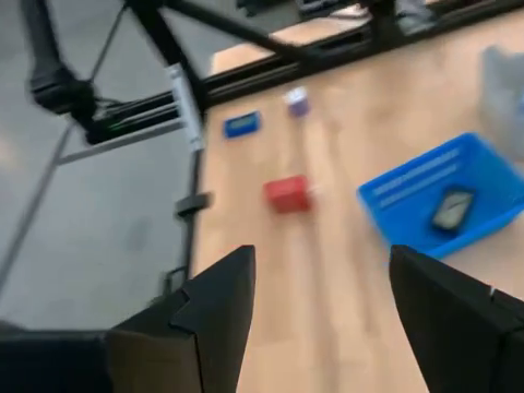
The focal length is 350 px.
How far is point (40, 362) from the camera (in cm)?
3.5
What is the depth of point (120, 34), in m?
3.132
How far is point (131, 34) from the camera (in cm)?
305.3
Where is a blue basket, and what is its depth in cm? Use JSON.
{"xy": [401, 195], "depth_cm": 44.2}
